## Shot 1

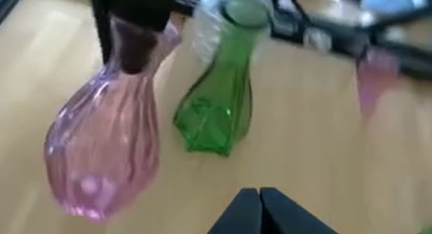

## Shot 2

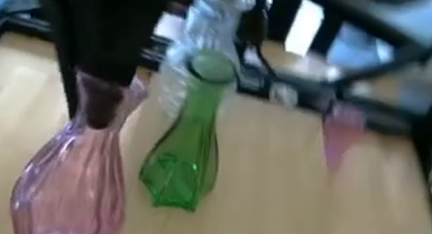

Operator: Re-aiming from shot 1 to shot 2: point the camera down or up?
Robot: Up.
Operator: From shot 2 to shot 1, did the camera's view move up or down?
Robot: Down.
